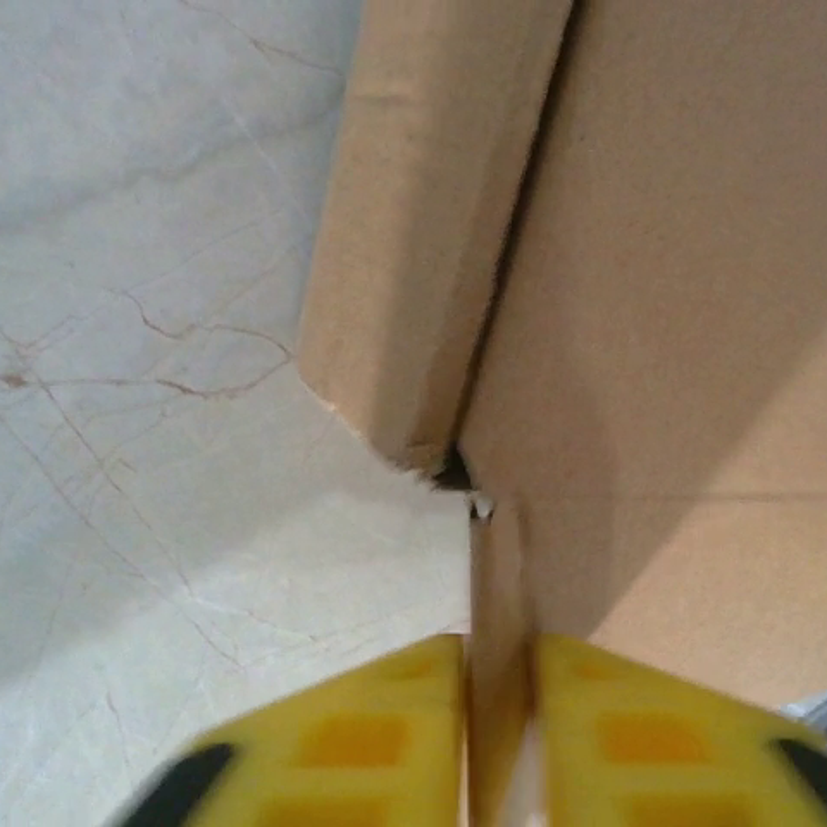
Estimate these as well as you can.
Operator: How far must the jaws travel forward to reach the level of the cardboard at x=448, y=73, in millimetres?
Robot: 16 millimetres
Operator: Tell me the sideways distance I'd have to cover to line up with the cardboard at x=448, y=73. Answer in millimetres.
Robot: 6 millimetres to the left
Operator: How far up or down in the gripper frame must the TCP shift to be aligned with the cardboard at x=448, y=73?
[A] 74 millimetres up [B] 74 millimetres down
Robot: A
